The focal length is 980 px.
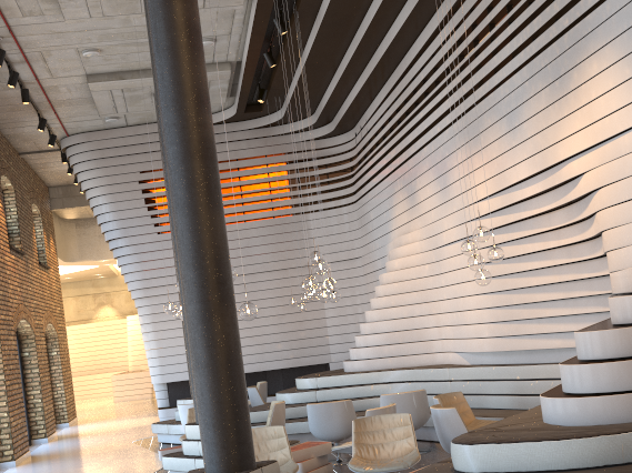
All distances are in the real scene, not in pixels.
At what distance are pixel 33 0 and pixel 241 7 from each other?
2671mm

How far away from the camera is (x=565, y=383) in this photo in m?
5.84

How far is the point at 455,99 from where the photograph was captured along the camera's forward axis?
39.3 feet

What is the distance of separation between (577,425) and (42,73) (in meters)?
12.0

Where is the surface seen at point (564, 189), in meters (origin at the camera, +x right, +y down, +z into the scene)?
(2.35, -0.44, 9.30)

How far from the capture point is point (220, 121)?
1967 cm

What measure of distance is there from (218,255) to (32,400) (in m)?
14.0

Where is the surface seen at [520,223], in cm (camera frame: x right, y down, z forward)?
(223, -13, 1071)

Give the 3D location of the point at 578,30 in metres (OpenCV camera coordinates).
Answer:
(2.21, -1.73, 8.39)

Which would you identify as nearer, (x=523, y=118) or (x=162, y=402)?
(x=523, y=118)

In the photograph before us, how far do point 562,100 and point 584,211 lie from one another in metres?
1.03

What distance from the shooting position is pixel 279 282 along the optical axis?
64.5 ft

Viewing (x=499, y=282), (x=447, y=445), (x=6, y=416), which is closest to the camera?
(x=447, y=445)

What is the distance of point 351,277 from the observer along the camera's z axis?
1927 cm

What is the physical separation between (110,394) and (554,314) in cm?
2867

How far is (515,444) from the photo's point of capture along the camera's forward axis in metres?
5.30

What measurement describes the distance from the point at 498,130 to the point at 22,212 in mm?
12774

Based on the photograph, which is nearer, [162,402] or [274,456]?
[274,456]

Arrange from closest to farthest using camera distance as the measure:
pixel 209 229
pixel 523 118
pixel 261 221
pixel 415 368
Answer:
pixel 209 229 < pixel 523 118 < pixel 415 368 < pixel 261 221

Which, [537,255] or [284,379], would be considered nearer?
[537,255]

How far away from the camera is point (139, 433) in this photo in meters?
19.1

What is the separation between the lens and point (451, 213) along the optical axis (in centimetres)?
1274

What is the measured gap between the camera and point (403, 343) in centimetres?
1428
